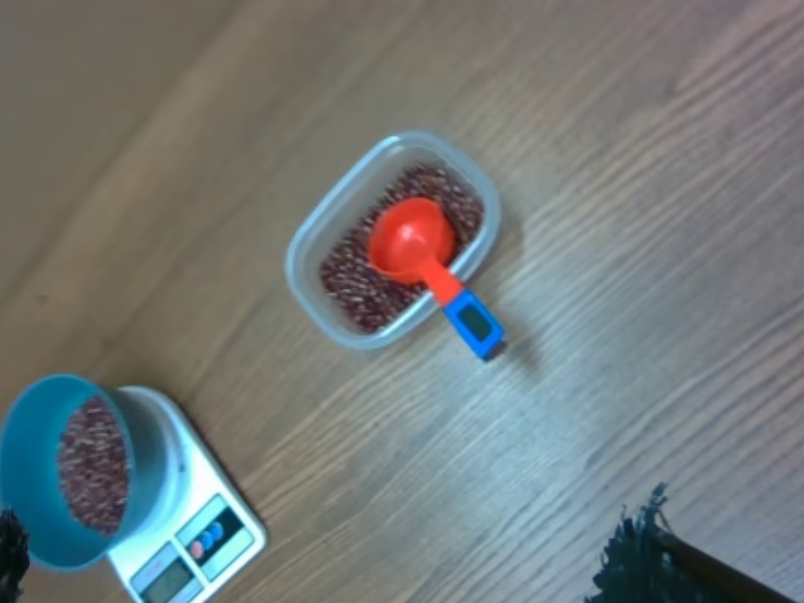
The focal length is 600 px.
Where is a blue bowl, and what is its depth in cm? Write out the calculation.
Location: (69, 544)
Edge pixels: (36, 382), (95, 559)
Apparent size = sqrt((95 - 36)^2 + (559 - 382)^2) = 187 px
True size: about 16.7 cm
Distance from the camera = focal length * true size / apparent size = 600 * 16.7 / 187 = 53.6 cm
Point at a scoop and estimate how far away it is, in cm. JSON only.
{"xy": [412, 238], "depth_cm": 45.1}
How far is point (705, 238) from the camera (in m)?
0.41
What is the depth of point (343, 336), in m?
0.45
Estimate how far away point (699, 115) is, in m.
0.42
